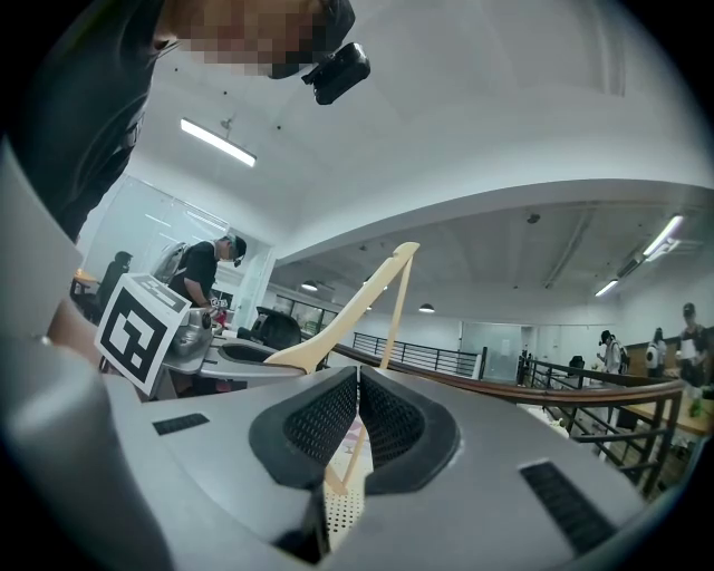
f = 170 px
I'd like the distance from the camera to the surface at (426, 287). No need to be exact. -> 640 cm
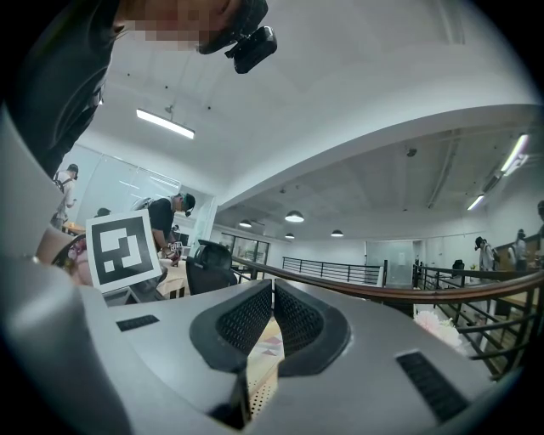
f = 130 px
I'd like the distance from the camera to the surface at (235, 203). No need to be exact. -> 305 cm
